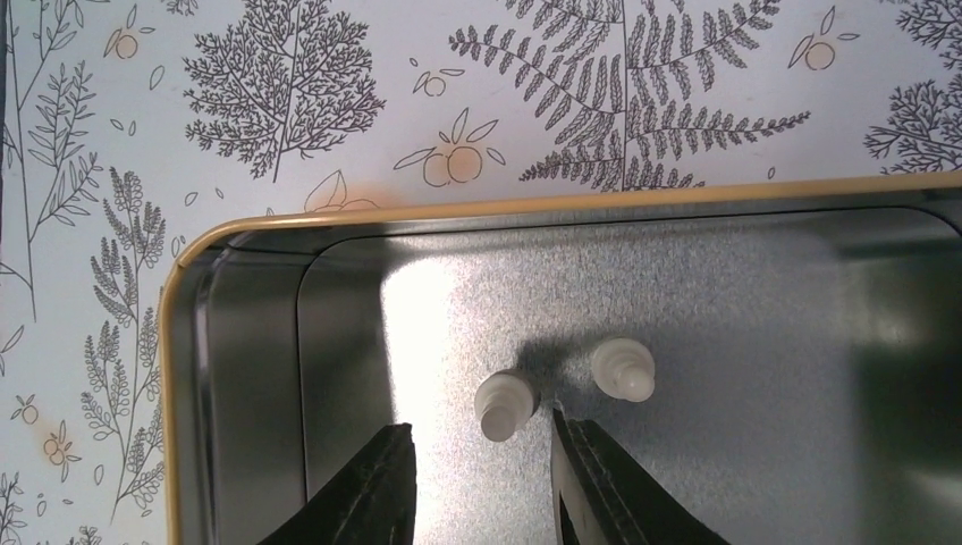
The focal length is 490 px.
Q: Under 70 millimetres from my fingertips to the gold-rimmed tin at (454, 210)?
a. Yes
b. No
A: a
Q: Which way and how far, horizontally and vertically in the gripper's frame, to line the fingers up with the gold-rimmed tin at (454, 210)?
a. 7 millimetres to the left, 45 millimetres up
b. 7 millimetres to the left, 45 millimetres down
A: a
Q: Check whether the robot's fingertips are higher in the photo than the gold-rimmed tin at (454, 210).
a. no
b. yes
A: a
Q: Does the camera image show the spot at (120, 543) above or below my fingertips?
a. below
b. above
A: a
